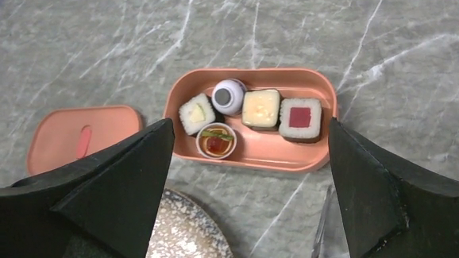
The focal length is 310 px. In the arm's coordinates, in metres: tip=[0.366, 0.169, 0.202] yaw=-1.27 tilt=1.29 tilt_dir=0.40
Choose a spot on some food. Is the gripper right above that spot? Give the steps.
Food: at (300, 113)
Where the gripper would land: (314, 171)
Gap right in the image ≈ -0.011 m
Gap up in the image ≈ 0.059 m
Image right, in the arm's axes = (cos(yaw), sin(yaw)) = (cos(-1.27), sin(-1.27)) = (0.296, -0.955)
Image up, in the arm's axes = (-sin(yaw), cos(yaw)) = (0.955, 0.296)
Move = gap right × image right + gap up × image up = -0.011 × (0.296, -0.955) + 0.059 × (0.955, 0.296) = (0.053, 0.028) m
Goal = tip + move = (0.366, 0.169) + (0.053, 0.028) = (0.419, 0.197) m
Distance to move = √(0.053² + 0.028²) = 0.060 m
Lined up (within 0.02 m)? 0.060 ≥ 0.02, so no
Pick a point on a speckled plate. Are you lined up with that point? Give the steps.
Speckled plate: at (189, 248)
Where the gripper would land: (314, 171)
Gap right in the image ≈ -0.140 m
Gap up in the image ≈ -0.069 m
Image right, in the arm's axes = (cos(yaw), sin(yaw)) = (cos(-1.27), sin(-1.27)) = (0.296, -0.955)
Image up, in the arm's axes = (-sin(yaw), cos(yaw)) = (0.955, 0.296)
Move = gap right × image right + gap up × image up = -0.140 × (0.296, -0.955) + (-0.069) × (0.955, 0.296) = (-0.107, 0.113) m
Goal = tip + move = (0.366, 0.169) + (-0.107, 0.113) = (0.259, 0.282) m
Distance to move = √((-0.107)² + 0.113²) = 0.156 m
Lined up (within 0.02 m)? 0.156 ≥ 0.02, so no
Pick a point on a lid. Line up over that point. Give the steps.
Lid: at (71, 133)
Where the gripper would land: (314, 171)
Gap right in the image ≈ -0.342 m
Gap up in the image ≈ 0.069 m
Image right, in the arm's axes = (cos(yaw), sin(yaw)) = (cos(-1.27), sin(-1.27)) = (0.296, -0.955)
Image up, in the arm's axes = (-sin(yaw), cos(yaw)) = (0.955, 0.296)
Move = gap right × image right + gap up × image up = -0.342 × (0.296, -0.955) + 0.069 × (0.955, 0.296) = (-0.035, 0.347) m
Goal = tip + move = (0.366, 0.169) + (-0.035, 0.347) = (0.331, 0.516) m
Distance to move = √((-0.035)² + 0.347²) = 0.349 m
Lined up to begin with (within 0.02 m)? 0.349 ≥ 0.02, so no
